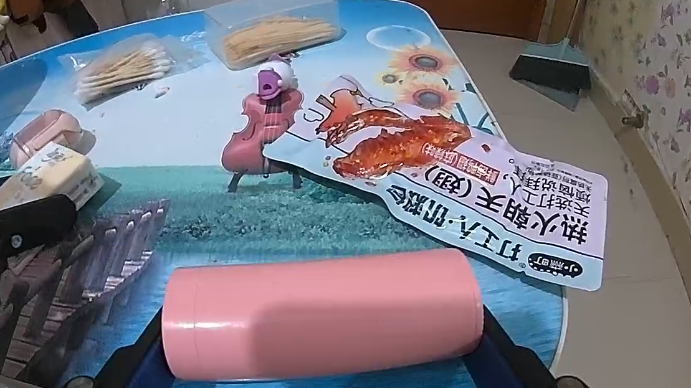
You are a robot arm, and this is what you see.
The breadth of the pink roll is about 0.03 meters.
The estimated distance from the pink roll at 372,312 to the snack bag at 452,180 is 0.09 meters.
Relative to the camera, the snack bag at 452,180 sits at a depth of 0.16 meters.
